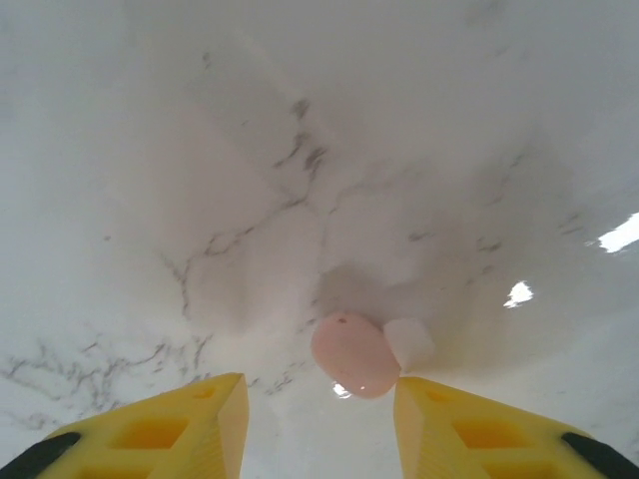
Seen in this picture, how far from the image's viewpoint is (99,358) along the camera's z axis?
123mm

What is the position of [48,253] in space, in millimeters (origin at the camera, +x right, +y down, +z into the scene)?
(-77, 4, 109)

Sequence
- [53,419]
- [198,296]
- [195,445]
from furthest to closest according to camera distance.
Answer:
[53,419] > [198,296] > [195,445]

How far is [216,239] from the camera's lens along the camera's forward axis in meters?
0.095

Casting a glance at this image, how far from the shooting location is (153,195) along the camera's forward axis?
0.093m

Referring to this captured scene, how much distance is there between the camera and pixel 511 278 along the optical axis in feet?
0.270

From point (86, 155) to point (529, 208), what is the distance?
0.099 m

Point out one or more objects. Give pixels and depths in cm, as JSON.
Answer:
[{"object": "pink earbud", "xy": [350, 354], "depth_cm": 9.4}]

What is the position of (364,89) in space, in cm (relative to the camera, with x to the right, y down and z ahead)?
(0.8, -2.8, 7.3)

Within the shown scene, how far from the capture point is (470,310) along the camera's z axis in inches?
3.44

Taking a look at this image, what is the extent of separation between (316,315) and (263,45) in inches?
2.42

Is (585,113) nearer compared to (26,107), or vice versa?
(585,113)

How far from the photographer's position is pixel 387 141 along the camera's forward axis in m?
0.076

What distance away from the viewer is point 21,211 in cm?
10.5

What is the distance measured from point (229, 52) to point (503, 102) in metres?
0.052

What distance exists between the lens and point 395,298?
9.0 cm

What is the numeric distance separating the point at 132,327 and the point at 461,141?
0.334 ft

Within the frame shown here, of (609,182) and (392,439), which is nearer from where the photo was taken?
(609,182)
